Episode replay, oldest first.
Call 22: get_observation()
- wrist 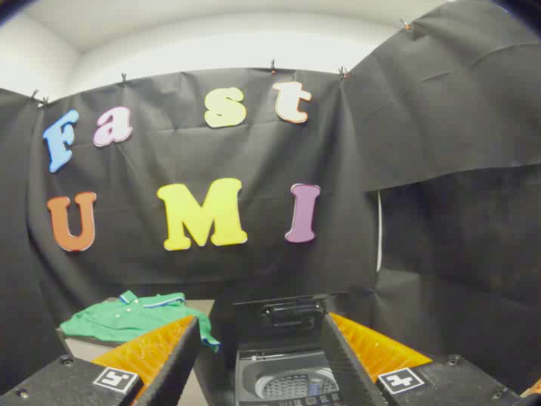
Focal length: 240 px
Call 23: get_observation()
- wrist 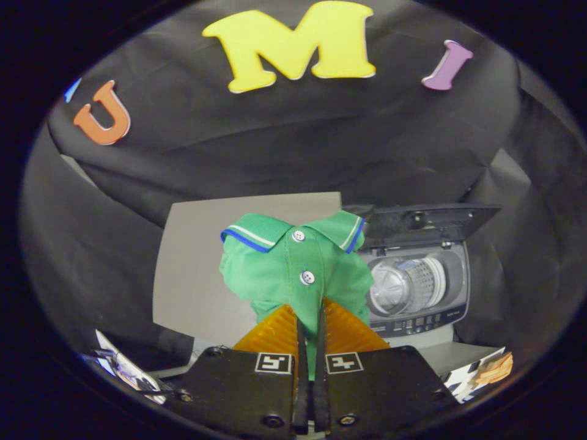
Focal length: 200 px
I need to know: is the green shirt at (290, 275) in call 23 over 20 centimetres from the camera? no
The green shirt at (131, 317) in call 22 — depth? Its depth is about 47.4 centimetres.
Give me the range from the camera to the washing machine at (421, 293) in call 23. Around 47.4 centimetres.
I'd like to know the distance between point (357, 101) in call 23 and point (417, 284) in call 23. I get 65.0 centimetres.
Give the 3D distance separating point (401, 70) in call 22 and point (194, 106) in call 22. Around 80.1 centimetres, point to point.
